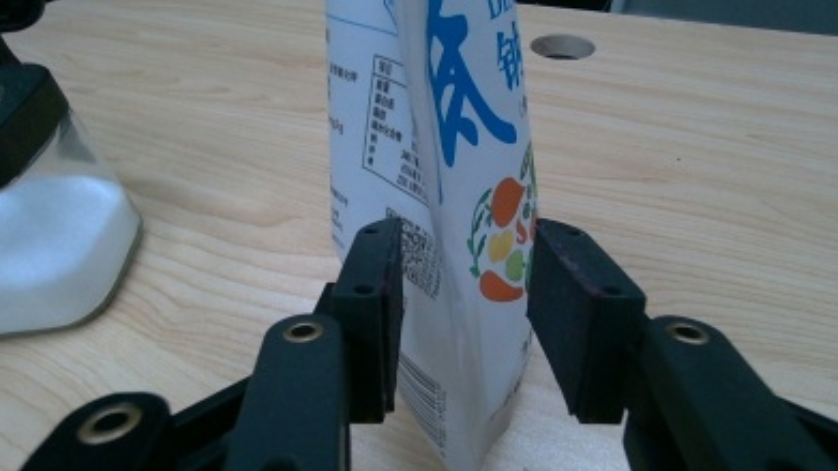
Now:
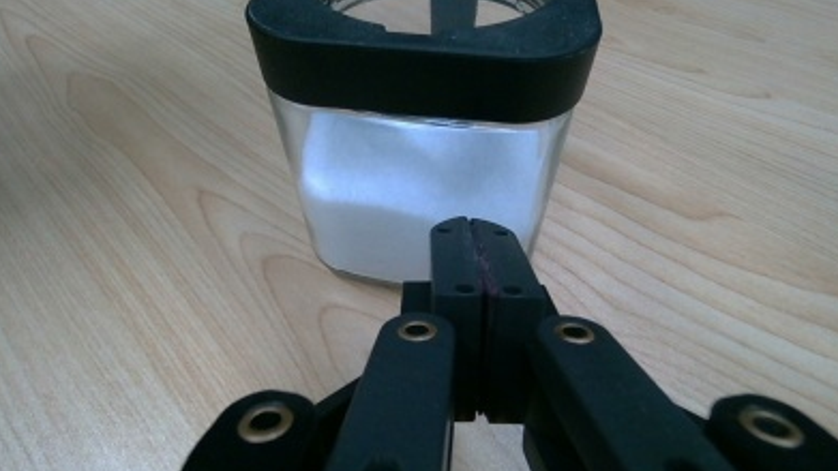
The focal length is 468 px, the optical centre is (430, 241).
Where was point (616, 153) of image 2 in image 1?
[227, 190]
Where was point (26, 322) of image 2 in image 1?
out of view
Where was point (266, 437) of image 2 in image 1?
on the gripper
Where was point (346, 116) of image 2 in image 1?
out of view
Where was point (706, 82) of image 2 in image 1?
[322, 117]
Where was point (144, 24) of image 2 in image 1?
out of view
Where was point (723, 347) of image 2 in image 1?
[250, 312]
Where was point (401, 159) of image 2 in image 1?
out of view
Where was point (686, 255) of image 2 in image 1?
[251, 254]
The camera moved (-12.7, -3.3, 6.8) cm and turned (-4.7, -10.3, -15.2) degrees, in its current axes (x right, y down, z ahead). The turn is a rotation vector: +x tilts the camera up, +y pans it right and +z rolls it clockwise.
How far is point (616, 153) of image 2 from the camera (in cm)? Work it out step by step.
Match in image 1: (227, 190)
Lens distortion: small
Without the rotation = (227, 190) rotated by (4.7, 10.3, 15.2) degrees = (342, 116)
Parallax in x = 342 - 616 = -274 px
Pixels from centre = 342 - 430 = -88 px
Depth = (focal length × move right - pixels from centre × move ahead) / parallax = (468 × (-12.7) - (-88) × 6.8) / (-274) = (-5943.6 - (-598.4)) / (-274) = -5345.2 / (-274) = 19.5 cm
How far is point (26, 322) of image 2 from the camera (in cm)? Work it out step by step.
Match in image 1: out of view, so can't triangulate
Depth by eye ≈ 14.0 cm
